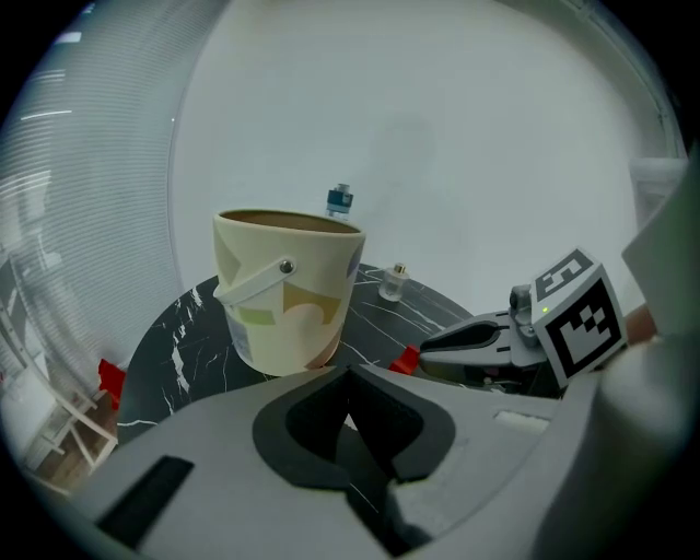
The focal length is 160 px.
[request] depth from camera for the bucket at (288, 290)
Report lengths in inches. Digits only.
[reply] 5.2
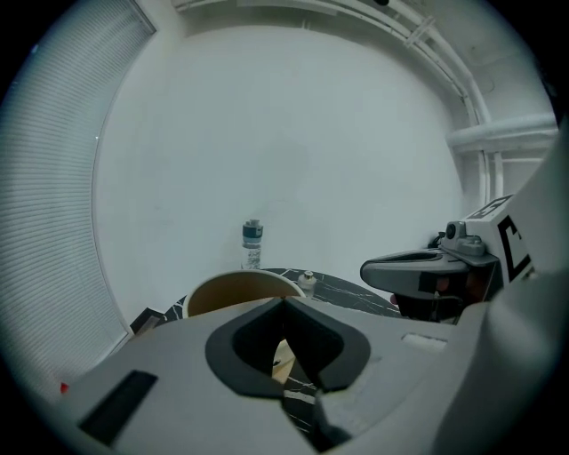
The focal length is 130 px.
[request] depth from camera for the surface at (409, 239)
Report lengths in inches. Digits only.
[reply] 32.1
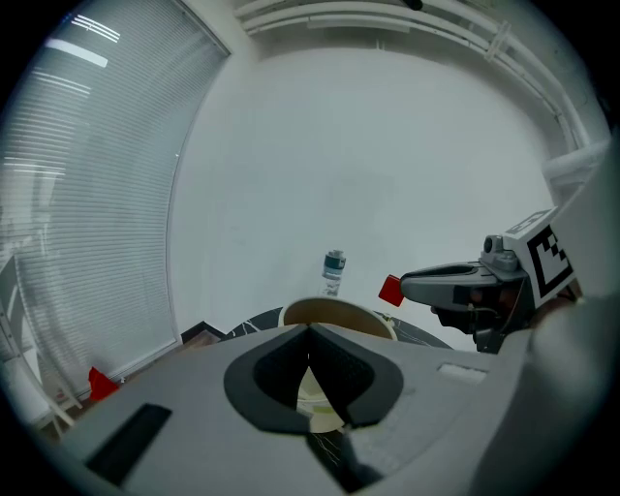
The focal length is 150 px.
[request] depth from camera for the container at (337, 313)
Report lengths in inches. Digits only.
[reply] 11.1
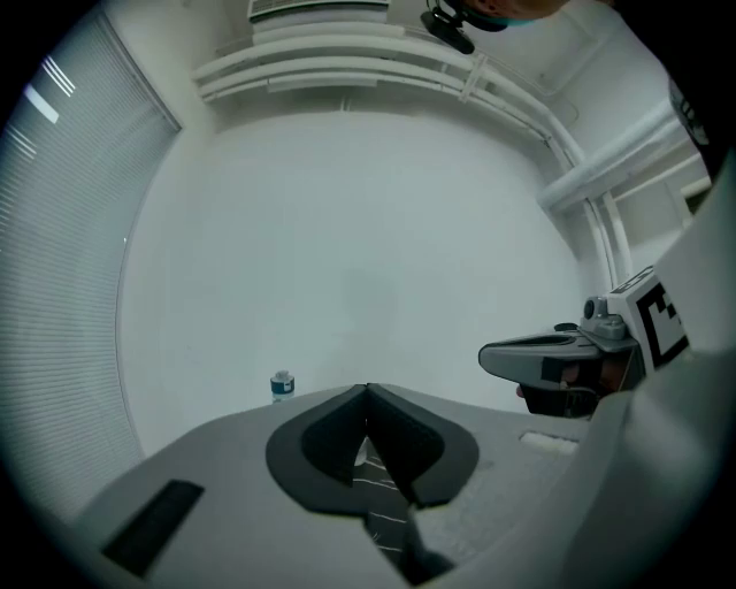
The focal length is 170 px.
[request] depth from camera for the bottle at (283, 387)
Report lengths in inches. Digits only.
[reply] 16.7
